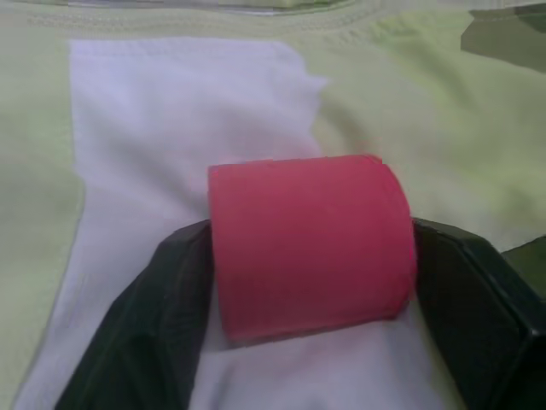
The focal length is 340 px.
distance camera to the red block at pixel (309, 243):
8 centimeters.
distance camera to the point at (352, 52):
15 centimeters.
distance camera to the point at (151, 91):
12 centimeters.
